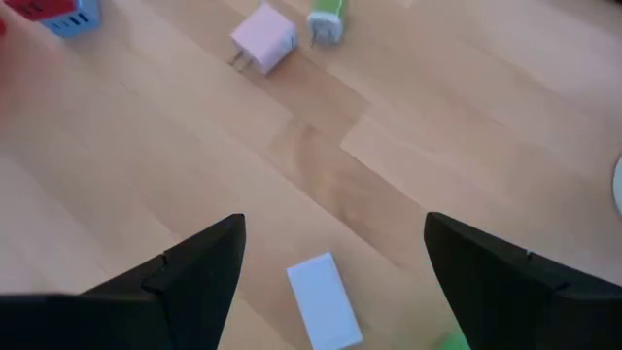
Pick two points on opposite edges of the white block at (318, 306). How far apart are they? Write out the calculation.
Real span ≈ 3.5 cm
Opposite edges: (300, 313), (347, 297)
Apparent span = √((347 - 300)² + (313 - 297)²) = 50 px
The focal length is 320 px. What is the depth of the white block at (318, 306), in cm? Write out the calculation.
Distance = focal length × real span / apparent span = 320 × 3.5 / 50 = 22.4 cm
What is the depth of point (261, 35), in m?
0.262
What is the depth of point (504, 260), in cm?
7.0
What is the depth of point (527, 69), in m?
0.260
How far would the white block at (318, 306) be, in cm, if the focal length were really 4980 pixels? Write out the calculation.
Distance = focal length × real span / apparent span = 4980 × 3.5 / 50 = 348.6 cm
